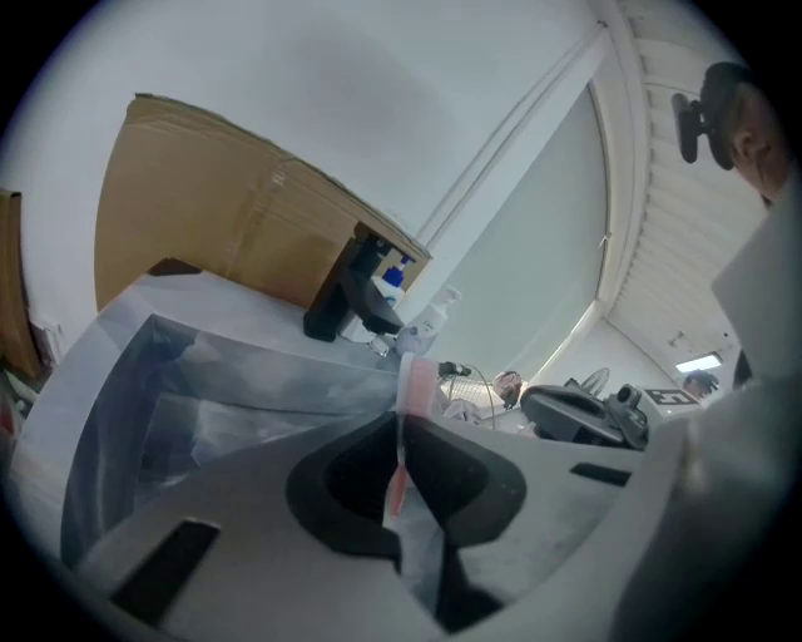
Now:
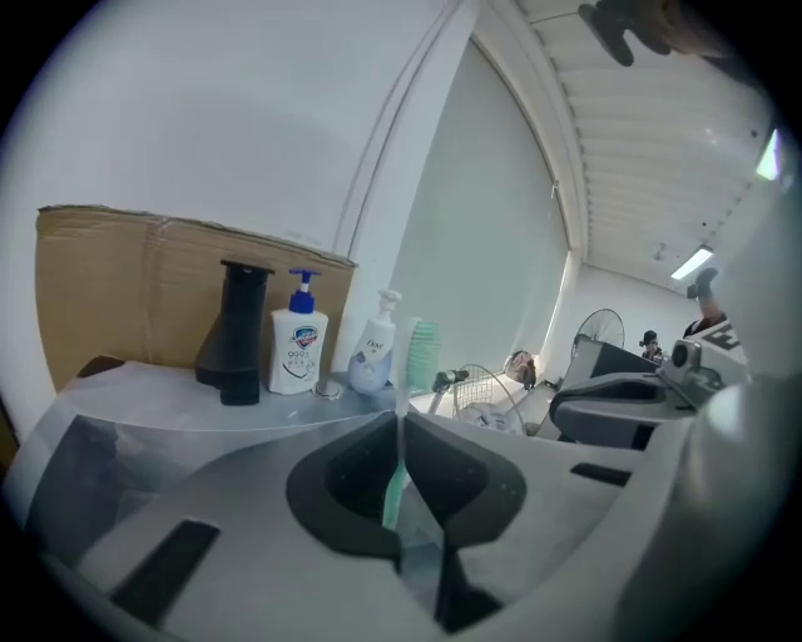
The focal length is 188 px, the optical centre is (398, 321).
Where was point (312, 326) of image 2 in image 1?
[394, 297]
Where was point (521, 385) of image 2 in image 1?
[502, 402]
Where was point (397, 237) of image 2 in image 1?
[468, 244]
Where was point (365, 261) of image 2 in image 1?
[438, 256]
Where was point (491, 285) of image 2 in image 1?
[515, 304]
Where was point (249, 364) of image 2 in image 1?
[343, 311]
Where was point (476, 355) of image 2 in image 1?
[479, 361]
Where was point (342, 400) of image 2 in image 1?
[389, 358]
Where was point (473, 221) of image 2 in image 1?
[523, 242]
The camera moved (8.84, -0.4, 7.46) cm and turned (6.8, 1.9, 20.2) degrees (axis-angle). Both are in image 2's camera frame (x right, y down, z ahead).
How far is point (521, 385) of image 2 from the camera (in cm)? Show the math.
In image 1: (502, 402)
Lens distortion: too large to triangulate
Depth ≈ 179.9 cm
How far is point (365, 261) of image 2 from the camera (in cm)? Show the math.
In image 1: (438, 256)
Lens distortion: small
Without the rotation = (438, 256) rotated by (-6.8, -1.9, -20.2) degrees = (410, 272)
Parallax in x = 410 − 365 = 45 px
Pixels from centre = 410 − 398 = 12 px
Depth = (focal length × move right − pixels from centre × move ahead) ÷ parallax = (188 × 8.84 − 12 × 7.46) ÷ 45 = (1661.92 − 89.52) ÷ 45 = 1572.4 ÷ 45 = 34.9 cm
